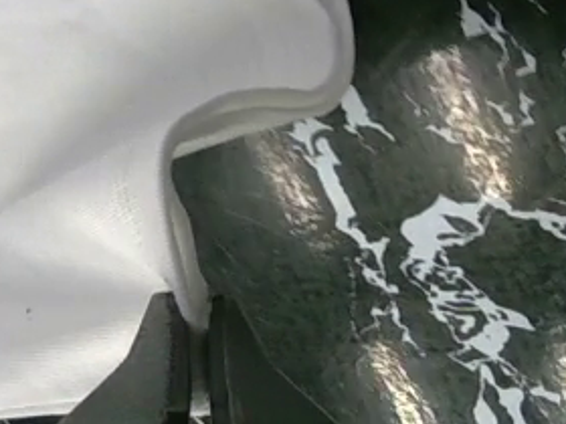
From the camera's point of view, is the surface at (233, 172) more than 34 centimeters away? no
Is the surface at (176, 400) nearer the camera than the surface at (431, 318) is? yes
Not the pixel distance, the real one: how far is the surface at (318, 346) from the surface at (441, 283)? around 5.5 centimeters
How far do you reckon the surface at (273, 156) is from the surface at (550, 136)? around 7.1 centimeters
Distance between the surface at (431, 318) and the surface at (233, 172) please around 6.8 centimeters
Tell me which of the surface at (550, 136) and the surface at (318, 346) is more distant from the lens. the surface at (318, 346)
